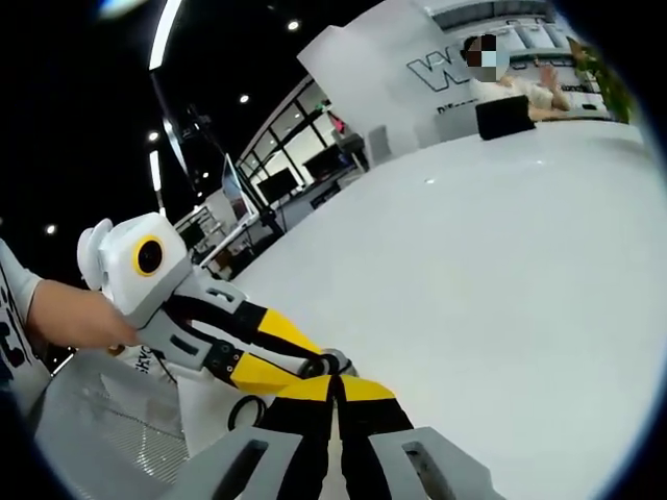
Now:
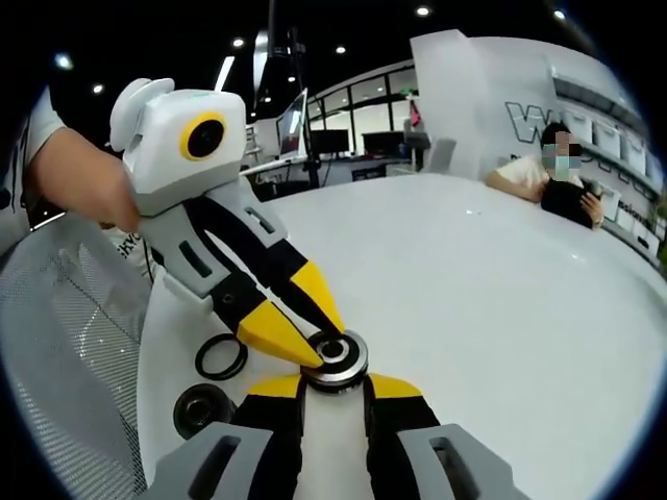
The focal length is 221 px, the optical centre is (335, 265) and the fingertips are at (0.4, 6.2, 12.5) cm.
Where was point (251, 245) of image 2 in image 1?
[222, 316]
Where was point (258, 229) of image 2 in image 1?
[222, 302]
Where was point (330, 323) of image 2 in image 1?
[306, 350]
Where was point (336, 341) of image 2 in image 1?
[318, 362]
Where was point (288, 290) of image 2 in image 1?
[262, 338]
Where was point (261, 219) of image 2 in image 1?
[221, 293]
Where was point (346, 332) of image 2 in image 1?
[324, 352]
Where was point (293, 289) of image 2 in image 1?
[264, 336]
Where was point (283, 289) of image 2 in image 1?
[259, 339]
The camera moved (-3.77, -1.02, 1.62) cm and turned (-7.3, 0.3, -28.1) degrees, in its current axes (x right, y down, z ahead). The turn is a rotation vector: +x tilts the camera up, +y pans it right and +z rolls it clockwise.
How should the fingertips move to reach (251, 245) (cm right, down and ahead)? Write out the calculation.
In image 1: (222, 316)
Lens distortion: too large to triangulate
Depth ~ 13.4 cm
Right of the camera ~ -5.4 cm
Down from the camera ~ -1.3 cm
Offset = (right, down, depth) - fingertips = (-5.4, -1.3, 13.4) - (0.4, 6.2, 12.5) = (-5.8, -7.5, 0.9) cm
Between the fingers? no
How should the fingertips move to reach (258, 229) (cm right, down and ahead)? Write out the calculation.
In image 1: (222, 302)
Lens distortion: too large to triangulate
Depth ~ 13.3 cm
Right of the camera ~ -4.9 cm
Down from the camera ~ -2.3 cm
Offset = (right, down, depth) - fingertips = (-4.9, -2.3, 13.3) - (0.4, 6.2, 12.5) = (-5.3, -8.5, 0.8) cm
Between the fingers? no
